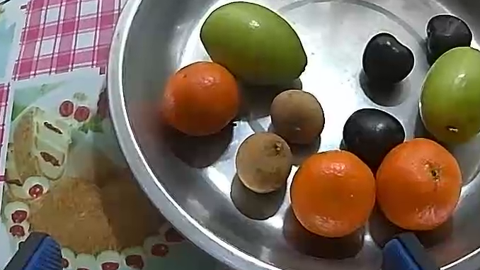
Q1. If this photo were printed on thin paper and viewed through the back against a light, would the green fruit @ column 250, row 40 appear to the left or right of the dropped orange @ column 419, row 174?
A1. right

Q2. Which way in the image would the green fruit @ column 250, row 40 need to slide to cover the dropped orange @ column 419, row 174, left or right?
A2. right

